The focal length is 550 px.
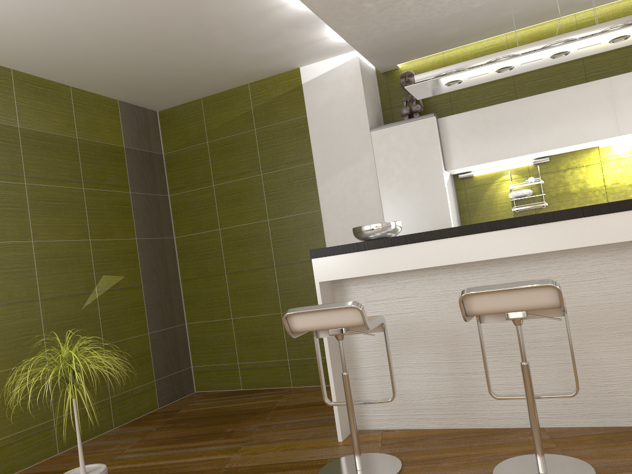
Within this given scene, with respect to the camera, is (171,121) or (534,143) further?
(171,121)

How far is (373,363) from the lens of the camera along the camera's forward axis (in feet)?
10.9

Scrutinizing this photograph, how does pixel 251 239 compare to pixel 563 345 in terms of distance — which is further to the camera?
pixel 251 239

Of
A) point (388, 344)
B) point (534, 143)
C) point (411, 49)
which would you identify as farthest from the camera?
point (411, 49)

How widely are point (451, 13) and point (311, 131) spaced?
1463mm

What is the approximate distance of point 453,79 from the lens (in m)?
3.17

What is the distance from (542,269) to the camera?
2932mm

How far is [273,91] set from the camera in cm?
486

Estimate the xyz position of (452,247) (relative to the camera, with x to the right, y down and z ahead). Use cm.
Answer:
(73, 5, 292)

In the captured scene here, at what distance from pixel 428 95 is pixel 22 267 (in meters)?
2.96

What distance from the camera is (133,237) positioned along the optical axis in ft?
15.7

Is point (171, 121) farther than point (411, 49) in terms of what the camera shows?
Yes

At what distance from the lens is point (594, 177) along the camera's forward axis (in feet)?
14.0

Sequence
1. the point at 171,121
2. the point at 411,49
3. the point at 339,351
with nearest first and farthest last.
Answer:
the point at 339,351 < the point at 411,49 < the point at 171,121

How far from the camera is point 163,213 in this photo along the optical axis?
5.21 m

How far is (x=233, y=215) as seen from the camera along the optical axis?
504 cm

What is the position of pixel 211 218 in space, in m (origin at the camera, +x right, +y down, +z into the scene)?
(-0.98, -0.18, 5.14)

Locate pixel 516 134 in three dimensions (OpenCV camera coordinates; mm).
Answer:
(1532, -784, 4175)

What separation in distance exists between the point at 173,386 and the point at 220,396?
46 cm

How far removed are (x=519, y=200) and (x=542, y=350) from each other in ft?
6.07

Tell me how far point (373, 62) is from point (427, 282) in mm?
2283

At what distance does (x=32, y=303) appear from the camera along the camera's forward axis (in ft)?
12.5

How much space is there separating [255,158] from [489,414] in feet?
9.69
